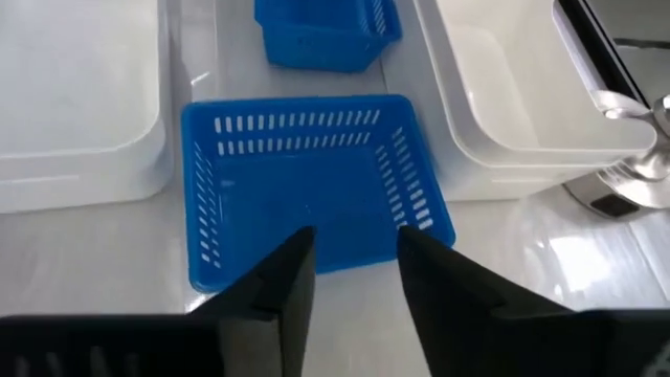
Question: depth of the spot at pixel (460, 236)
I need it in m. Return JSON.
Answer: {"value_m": 0.270}

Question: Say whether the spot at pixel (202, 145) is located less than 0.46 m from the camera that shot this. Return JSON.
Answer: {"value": true}

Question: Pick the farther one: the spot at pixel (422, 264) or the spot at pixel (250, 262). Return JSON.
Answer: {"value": "spot at pixel (250, 262)"}

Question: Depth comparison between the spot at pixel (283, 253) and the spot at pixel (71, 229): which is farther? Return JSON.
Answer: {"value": "spot at pixel (71, 229)"}

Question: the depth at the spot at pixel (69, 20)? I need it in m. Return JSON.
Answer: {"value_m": 0.267}

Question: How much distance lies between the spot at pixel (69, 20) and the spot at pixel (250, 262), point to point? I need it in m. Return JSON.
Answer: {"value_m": 0.241}

